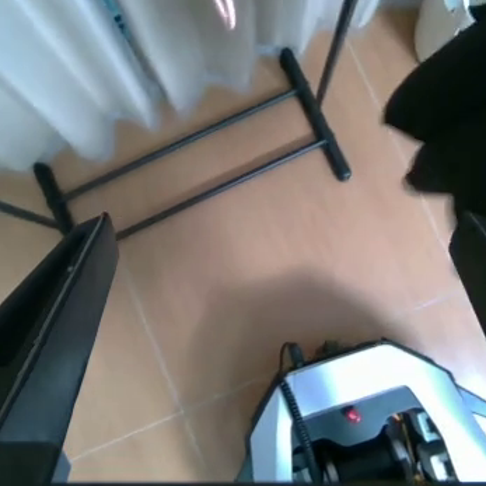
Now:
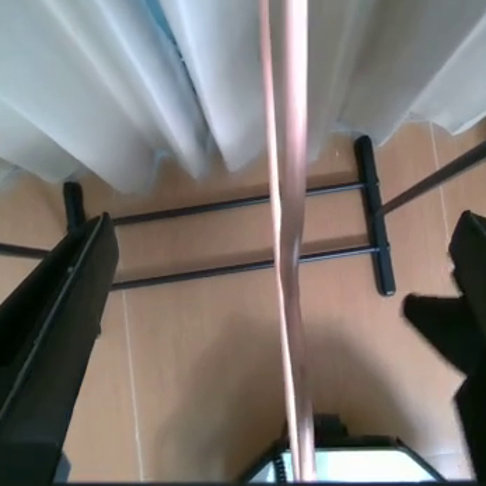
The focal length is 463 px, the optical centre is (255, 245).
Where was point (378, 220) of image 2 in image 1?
[317, 115]
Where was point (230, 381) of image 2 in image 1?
[231, 294]
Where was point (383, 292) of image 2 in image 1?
[340, 177]
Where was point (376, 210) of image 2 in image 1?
[312, 107]
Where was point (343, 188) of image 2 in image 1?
[280, 98]
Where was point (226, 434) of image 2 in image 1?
[242, 341]
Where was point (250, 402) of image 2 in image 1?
[254, 307]
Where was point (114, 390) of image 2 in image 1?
[131, 333]
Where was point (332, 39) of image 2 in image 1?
out of view
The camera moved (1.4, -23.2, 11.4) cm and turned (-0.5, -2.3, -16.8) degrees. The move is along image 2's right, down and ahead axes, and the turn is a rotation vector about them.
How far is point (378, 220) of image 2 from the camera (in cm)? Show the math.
In image 1: (317, 115)
Lens distortion: small
Without the rotation = (317, 115) rotated by (0.5, 2.3, 16.8) degrees = (372, 136)
Disparity in y = 136 - 220 = -84 px
Pixels from centre = 136 - 245 = -109 px
Depth = (focal length × move down - pixels from centre × move ahead) / disparity = (463 × (-23.2) - (-109) × 11.4) / (-84) = (-10741.6 - (-1242.6)) / (-84) = -9499 / (-84) = 113.1 cm
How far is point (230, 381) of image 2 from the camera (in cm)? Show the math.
In image 1: (231, 294)
Lens distortion: small
Without the rotation = (231, 294) rotated by (0.5, 2.3, 16.8) degrees = (237, 284)
Disparity in y = 284 - 381 = -97 px
Pixels from centre = 284 - 245 = 39 px
Depth = (focal length × move down - pixels from centre × move ahead) / disparity = (463 × (-23.2) - 39 × 11.4) / (-97) = (-10741.6 - 444.6) / (-97) = -11186.2 / (-97) = 115.3 cm
